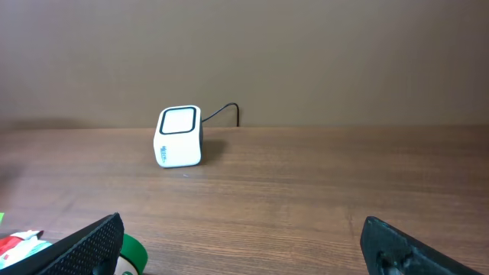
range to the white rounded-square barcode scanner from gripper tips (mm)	401
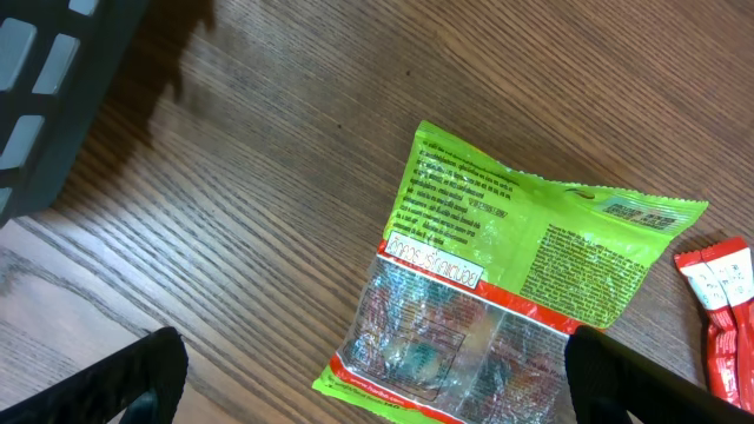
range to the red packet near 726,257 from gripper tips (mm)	216
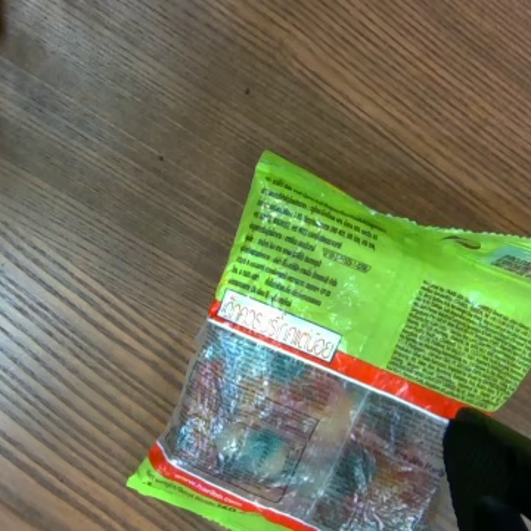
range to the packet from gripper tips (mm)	116
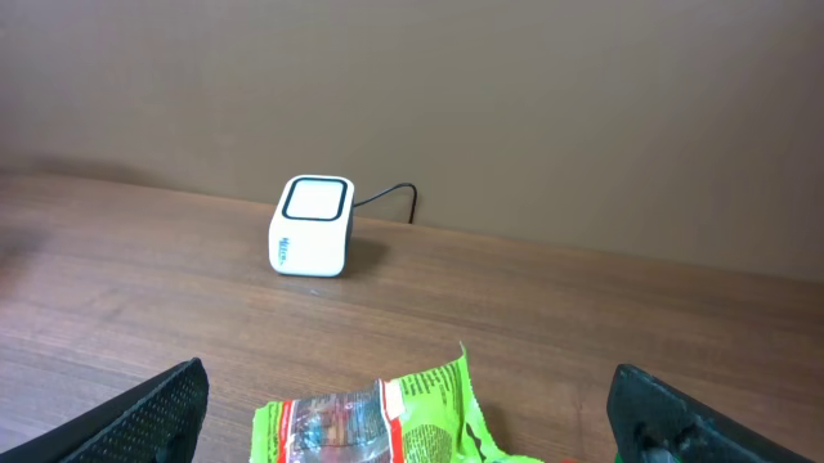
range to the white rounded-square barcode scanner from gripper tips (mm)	405
